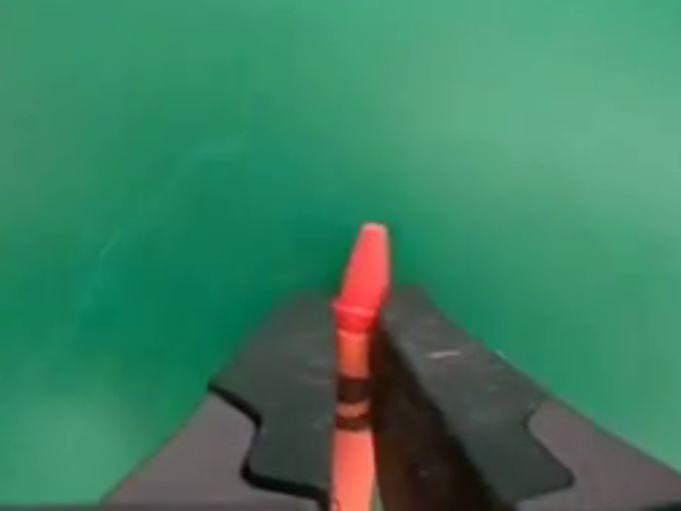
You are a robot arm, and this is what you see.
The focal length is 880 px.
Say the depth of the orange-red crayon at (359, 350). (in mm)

99 millimeters.

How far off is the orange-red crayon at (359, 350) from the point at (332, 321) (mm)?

6 millimeters.

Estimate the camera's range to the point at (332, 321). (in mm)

95 millimeters.

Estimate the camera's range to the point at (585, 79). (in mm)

110 millimeters.

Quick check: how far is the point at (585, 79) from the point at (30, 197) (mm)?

71 millimeters.

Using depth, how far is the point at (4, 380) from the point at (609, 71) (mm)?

85 millimeters.

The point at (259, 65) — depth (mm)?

106 millimeters.

